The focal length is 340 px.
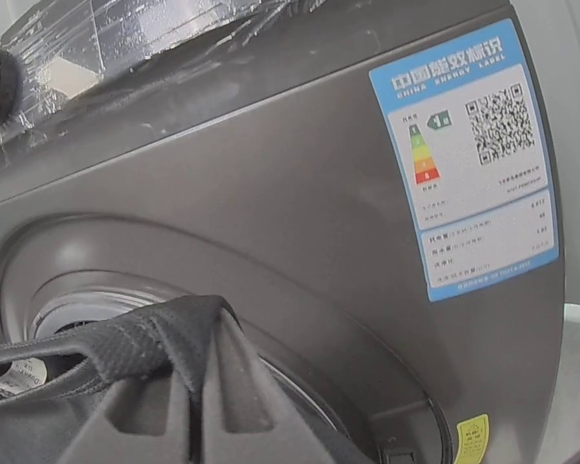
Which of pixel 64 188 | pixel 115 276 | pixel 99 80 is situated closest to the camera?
pixel 99 80

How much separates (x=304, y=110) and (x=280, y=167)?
0.029 m

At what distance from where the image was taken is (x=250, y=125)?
0.493ft

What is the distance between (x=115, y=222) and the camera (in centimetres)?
19.8

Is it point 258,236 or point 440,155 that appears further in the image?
point 258,236

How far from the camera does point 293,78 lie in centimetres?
13.8

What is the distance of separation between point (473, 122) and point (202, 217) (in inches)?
5.40

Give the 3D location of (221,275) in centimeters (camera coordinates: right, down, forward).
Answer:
(-3.8, 2.6, 19.8)

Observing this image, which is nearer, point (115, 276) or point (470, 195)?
point (470, 195)

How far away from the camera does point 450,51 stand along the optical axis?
0.411ft

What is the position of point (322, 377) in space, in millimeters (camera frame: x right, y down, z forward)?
(23, 91, 219)

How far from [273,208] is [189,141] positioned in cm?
5.4

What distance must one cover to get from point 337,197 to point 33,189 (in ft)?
0.679

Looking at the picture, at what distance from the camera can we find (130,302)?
0.738 ft

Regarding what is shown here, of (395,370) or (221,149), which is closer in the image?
(221,149)

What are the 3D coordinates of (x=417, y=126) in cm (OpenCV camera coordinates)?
(5.6, -4.2, 14.0)

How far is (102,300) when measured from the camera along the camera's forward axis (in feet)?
0.759

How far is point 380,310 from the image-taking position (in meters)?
0.183

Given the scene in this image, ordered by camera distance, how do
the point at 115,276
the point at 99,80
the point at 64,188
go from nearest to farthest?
the point at 99,80, the point at 64,188, the point at 115,276

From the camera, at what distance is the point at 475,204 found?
151 millimetres

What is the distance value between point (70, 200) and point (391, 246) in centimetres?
19.4

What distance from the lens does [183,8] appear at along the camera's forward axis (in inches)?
4.86

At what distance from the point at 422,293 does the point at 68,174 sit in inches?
8.46
